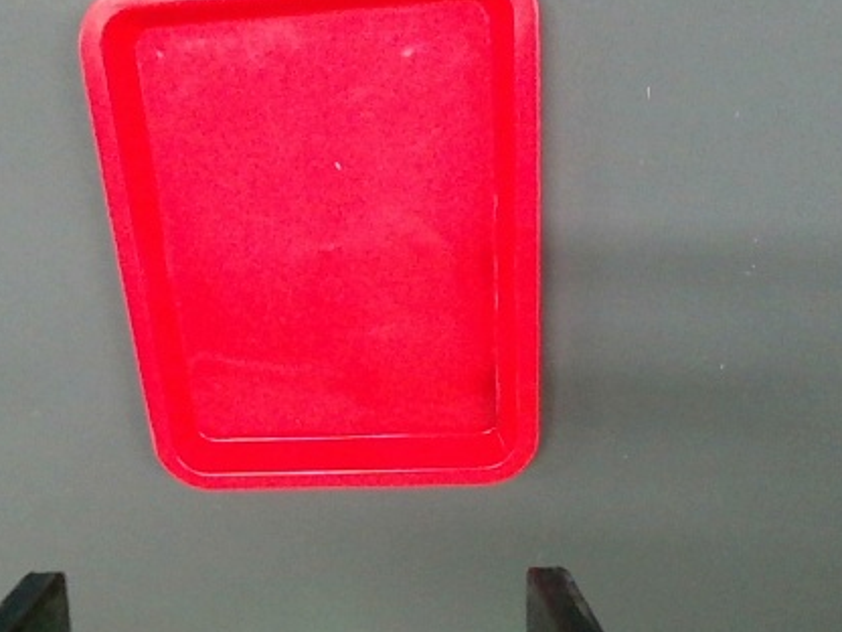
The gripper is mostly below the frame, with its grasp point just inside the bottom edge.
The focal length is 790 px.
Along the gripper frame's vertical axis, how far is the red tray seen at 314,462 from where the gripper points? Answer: Down 0.072 m.
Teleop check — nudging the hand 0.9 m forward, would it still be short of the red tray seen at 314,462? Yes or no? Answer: No.
